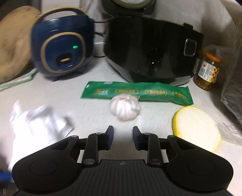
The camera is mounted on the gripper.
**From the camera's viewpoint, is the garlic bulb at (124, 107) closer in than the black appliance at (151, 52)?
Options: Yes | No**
Yes

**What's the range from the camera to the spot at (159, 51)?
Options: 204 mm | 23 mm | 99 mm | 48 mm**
204 mm

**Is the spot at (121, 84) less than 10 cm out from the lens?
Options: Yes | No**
No

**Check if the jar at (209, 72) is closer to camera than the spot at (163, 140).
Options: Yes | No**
No

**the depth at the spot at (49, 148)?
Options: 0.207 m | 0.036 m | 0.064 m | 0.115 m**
0.064 m

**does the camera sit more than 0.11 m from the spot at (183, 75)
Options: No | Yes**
Yes

